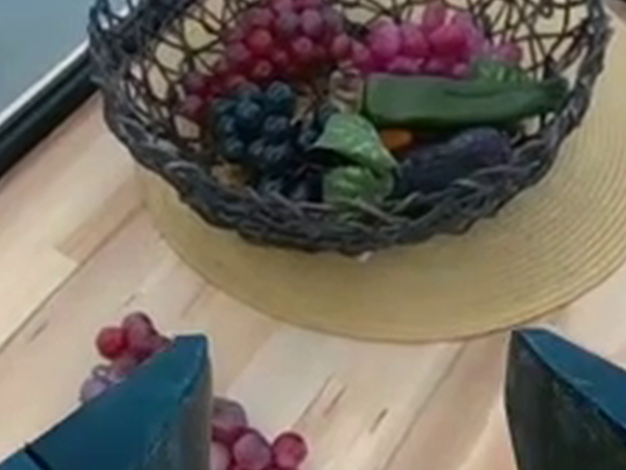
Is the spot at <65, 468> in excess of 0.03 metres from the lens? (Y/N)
Y

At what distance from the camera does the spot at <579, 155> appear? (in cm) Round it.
Looks like 61 centimetres.

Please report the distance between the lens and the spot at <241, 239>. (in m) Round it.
0.57 metres from the camera.

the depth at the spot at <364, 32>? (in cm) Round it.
Looks like 69 centimetres.

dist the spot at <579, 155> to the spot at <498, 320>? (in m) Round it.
Estimated: 0.14 metres.

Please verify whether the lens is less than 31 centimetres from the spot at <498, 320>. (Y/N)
N

